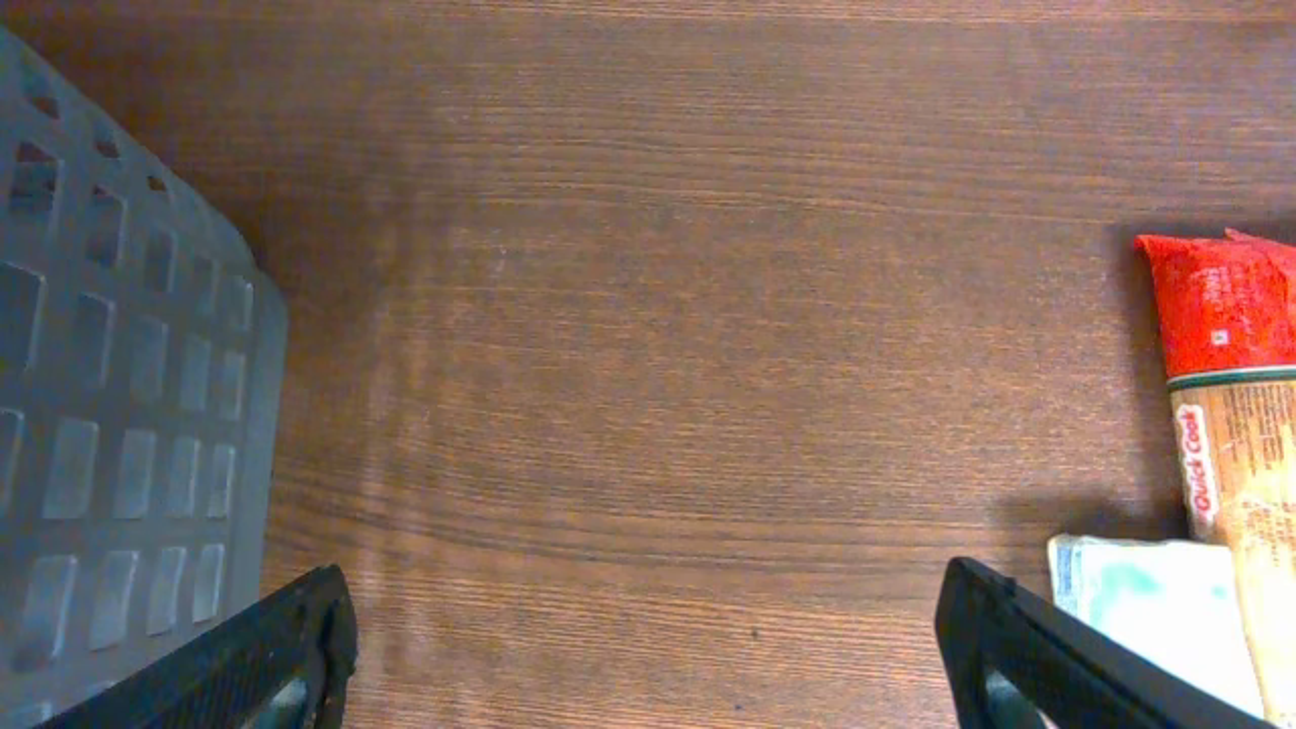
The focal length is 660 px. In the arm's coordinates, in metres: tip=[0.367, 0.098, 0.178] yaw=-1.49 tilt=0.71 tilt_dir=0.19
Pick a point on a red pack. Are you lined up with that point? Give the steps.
Red pack: pixel (1226, 280)
Where the gripper would land, going straight down: (690, 556)
Gap right in the picture ≈ 0.215 m
Gap up in the picture ≈ 0.108 m
Picture right, in the arm's axes = (cos(yaw), sin(yaw)) = (cos(-1.49), sin(-1.49)) = (0.081, -0.997)
Picture up, in the arm's axes = (-sin(yaw), cos(yaw)) = (0.997, 0.081)
Move = gap right × picture right + gap up × picture up = 0.215 × (0.081, -0.997) + 0.108 × (0.997, 0.081) = (0.125, -0.206) m
Goal = tip + move = (0.367, 0.098) + (0.125, -0.206) = (0.492, -0.108) m
Length of the move = √(0.125² + (-0.206)²) = 0.241 m
Lined up (within 0.02 m)? 0.241 ≥ 0.02, so no
